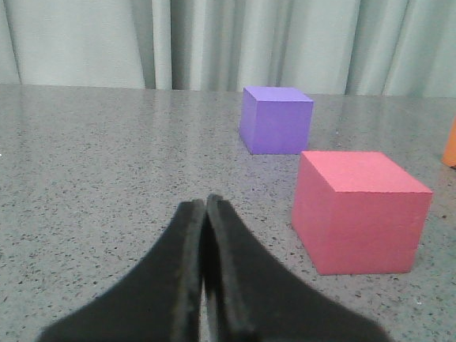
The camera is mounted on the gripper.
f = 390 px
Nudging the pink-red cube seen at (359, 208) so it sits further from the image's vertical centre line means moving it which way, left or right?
Right
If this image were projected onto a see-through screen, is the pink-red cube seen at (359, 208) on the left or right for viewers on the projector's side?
Right
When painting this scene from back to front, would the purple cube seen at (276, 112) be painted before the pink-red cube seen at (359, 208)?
Yes
